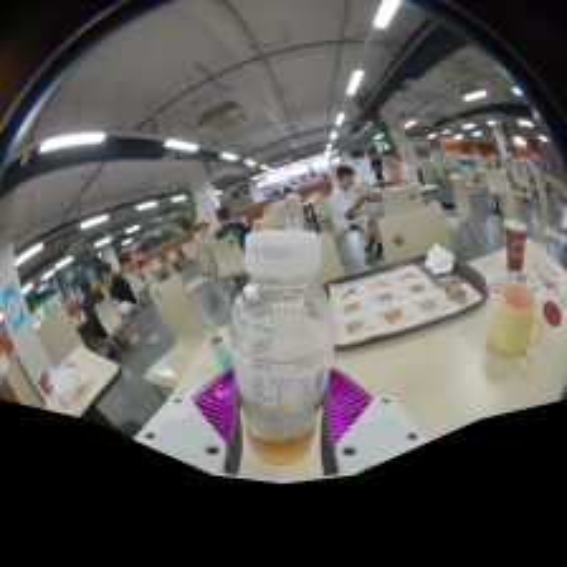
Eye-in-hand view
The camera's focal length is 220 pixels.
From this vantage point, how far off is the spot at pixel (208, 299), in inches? 152.7
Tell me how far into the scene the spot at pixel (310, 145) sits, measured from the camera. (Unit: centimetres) 693.5
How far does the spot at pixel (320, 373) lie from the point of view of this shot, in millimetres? 100
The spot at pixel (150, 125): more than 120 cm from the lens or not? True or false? true
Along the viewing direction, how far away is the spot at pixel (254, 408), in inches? 4.2
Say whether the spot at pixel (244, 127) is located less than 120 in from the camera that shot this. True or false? false
